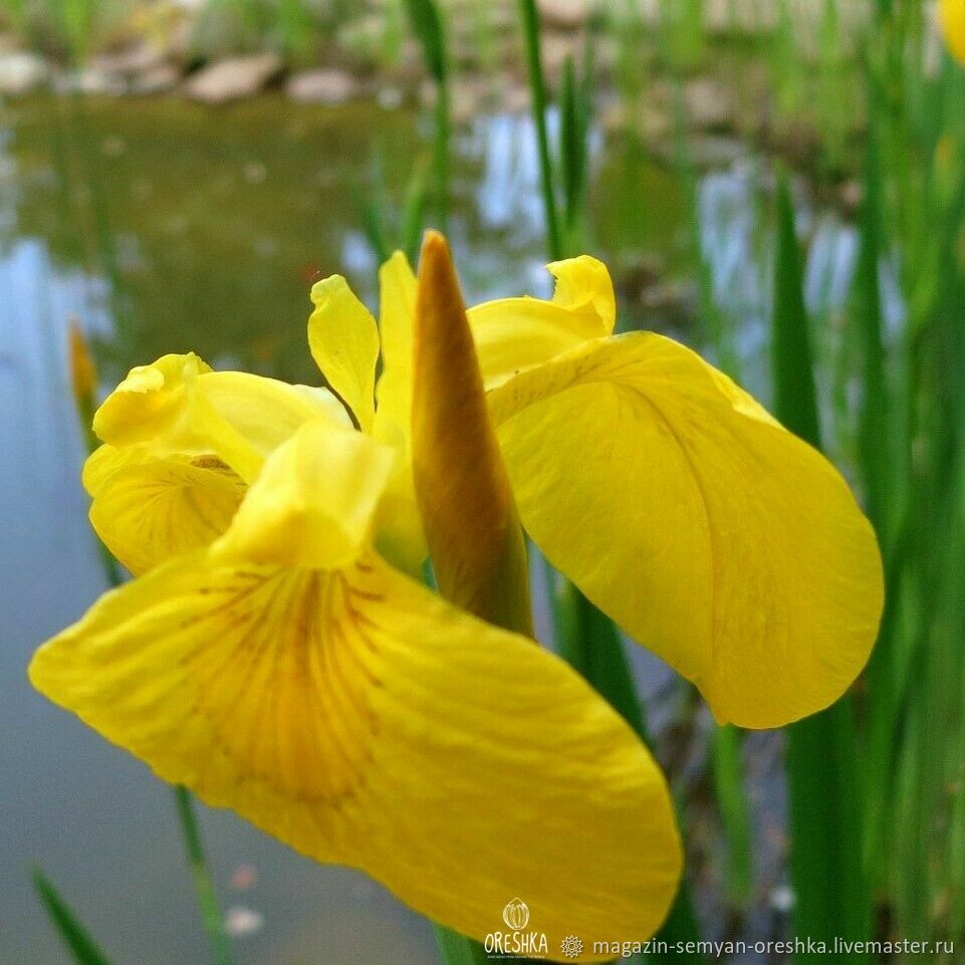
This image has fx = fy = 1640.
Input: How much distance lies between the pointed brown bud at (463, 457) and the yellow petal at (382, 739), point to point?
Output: 3.1cm
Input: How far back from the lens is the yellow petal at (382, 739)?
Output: 15.0cm
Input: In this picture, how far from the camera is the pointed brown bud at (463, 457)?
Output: 16.4cm
